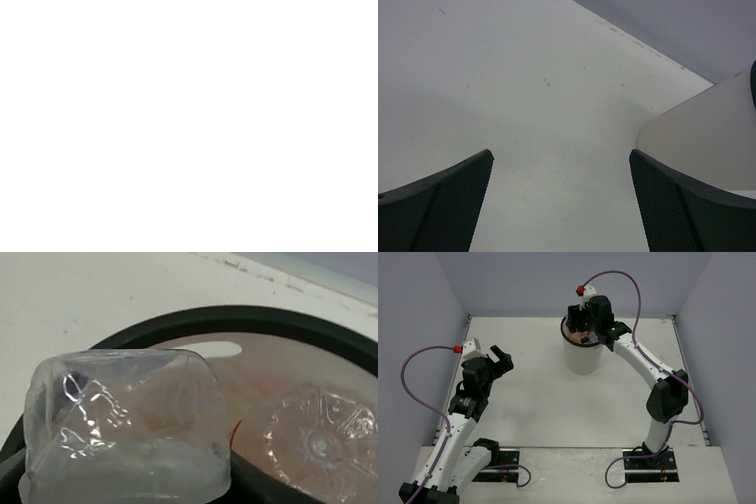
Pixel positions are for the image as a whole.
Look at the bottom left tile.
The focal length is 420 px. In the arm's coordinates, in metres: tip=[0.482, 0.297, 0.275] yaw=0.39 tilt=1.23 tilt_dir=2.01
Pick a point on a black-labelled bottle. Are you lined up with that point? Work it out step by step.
Black-labelled bottle: at (122, 418)
Going straight down, the gripper lands at: (126, 443)
Gap right in the picture: about 0.004 m
Gap up in the picture: about 0.001 m
Picture right, in the arm's axes = (cos(yaw), sin(yaw)) = (cos(0.39), sin(0.39)) = (0.925, 0.380)
Picture up, in the arm's axes = (-sin(yaw), cos(yaw)) = (-0.380, 0.925)
Move = gap right * picture right + gap up * picture up = 0.004 * (0.925, 0.380) + 0.001 * (-0.380, 0.925) = (0.003, 0.002) m
Target = tip + move = (0.482, 0.297) + (0.003, 0.002) = (0.485, 0.299) m
Length of the move = sqrt(0.003^2 + 0.002^2) = 0.004 m
Lined up (within 0.02 m)? 0.004 < 0.02, so yes
